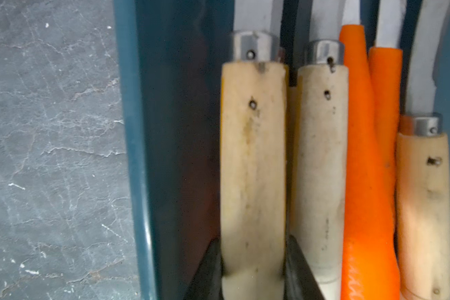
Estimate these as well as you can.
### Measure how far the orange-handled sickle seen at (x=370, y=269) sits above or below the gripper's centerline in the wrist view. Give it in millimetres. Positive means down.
13

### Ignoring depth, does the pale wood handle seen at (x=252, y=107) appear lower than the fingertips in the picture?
no

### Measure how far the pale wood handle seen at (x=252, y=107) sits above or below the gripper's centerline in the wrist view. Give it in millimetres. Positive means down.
-61

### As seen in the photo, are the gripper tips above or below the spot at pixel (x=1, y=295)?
above

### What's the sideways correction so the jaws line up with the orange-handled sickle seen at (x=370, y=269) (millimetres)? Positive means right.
52

